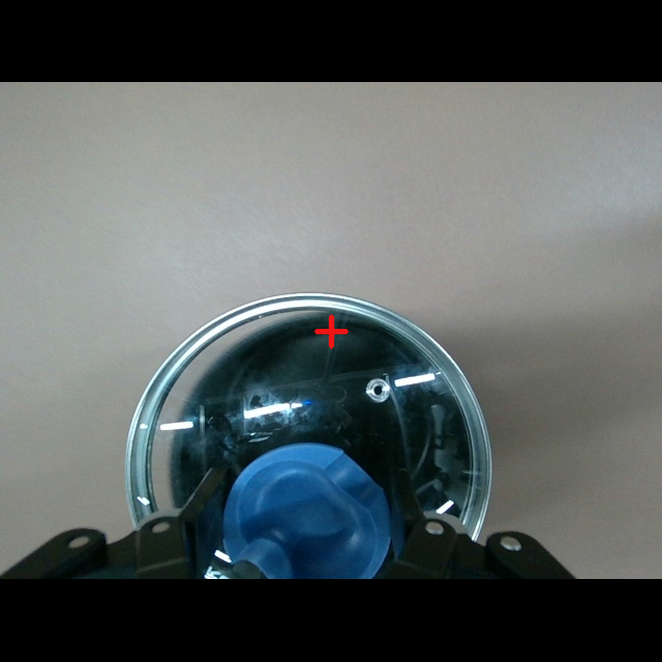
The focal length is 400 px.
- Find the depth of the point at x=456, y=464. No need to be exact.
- Approximately 19 centimetres.
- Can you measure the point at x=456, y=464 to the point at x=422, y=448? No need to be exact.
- I get 2 centimetres.
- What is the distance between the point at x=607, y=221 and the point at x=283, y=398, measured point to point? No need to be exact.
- Approximately 27 centimetres.
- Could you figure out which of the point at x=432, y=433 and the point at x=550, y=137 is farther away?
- My answer is the point at x=550, y=137.
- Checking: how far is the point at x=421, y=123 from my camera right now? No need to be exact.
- Its depth is about 28 centimetres.
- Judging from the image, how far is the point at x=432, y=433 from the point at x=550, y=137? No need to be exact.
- Around 24 centimetres, point to point.
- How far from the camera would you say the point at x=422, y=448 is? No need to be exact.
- The camera is 19 centimetres from the point at x=422, y=448.
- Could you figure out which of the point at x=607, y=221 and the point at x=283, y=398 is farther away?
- The point at x=607, y=221 lies farther out.
